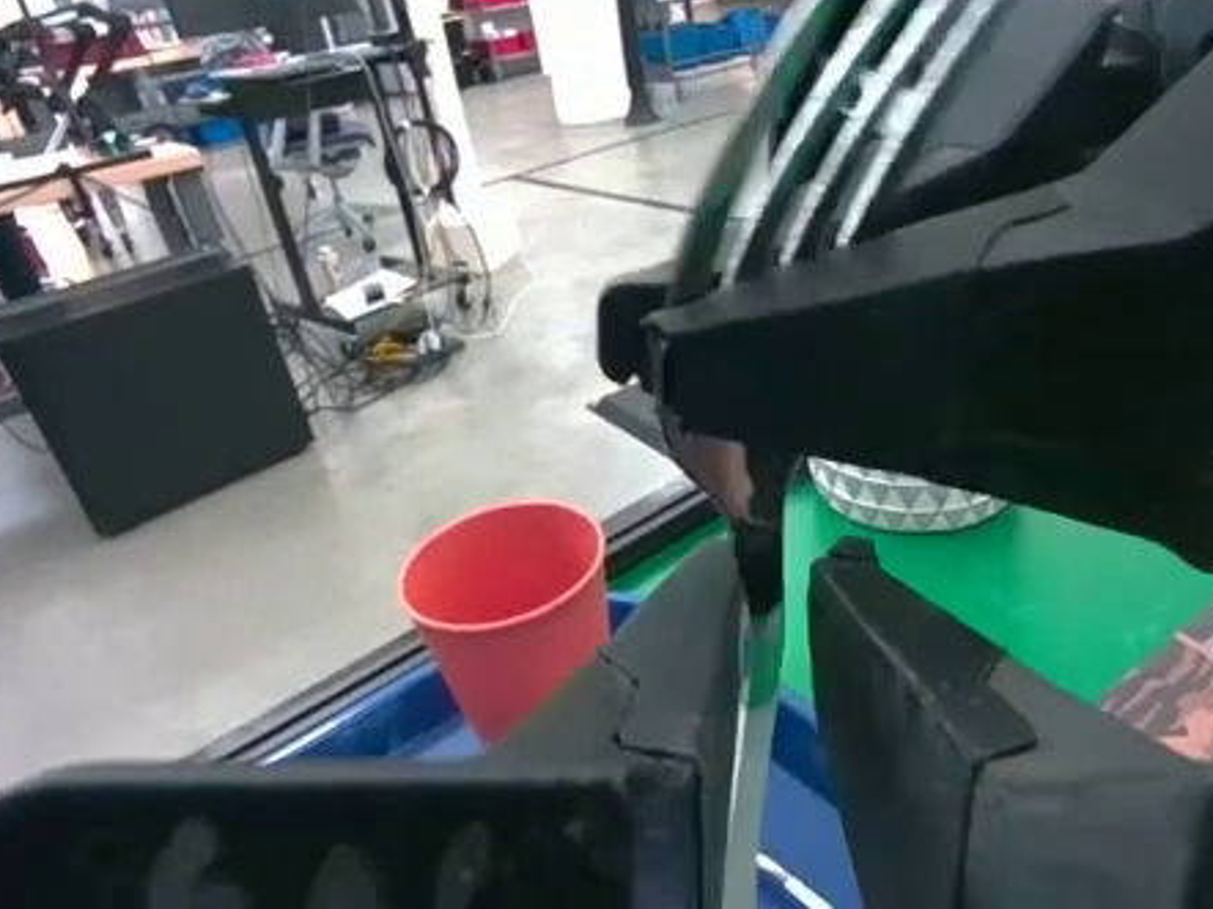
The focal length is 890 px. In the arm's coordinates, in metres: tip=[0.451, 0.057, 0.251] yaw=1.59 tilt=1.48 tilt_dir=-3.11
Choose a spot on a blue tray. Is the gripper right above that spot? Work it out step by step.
Blue tray: at (399, 726)
Where the gripper would land: (773, 577)
Error right in the image ≈ -0.174 m
Error up in the image ≈ 0.248 m (as if seen from straight overhead; perspective puts the point's pixel below the landing spot)
Image right, in the arm's axes = (cos(yaw), sin(yaw)) = (cos(1.59), sin(1.59)) = (-0.019, 1.000)
Image up, in the arm's axes = (-sin(yaw), cos(yaw)) = (-1.000, -0.019)
Move = error right × image right + error up × image up = -0.174 × (-0.019, 1.000) + 0.248 × (-1.000, -0.019) = (-0.245, -0.179) m
Target = tip + move = (0.451, 0.057) + (-0.245, -0.179) = (0.206, -0.122) m
Length of the move = √((-0.245)² + (-0.179)²) = 0.303 m
Lined up (within 0.02 m)? 0.303 ≥ 0.02, so no
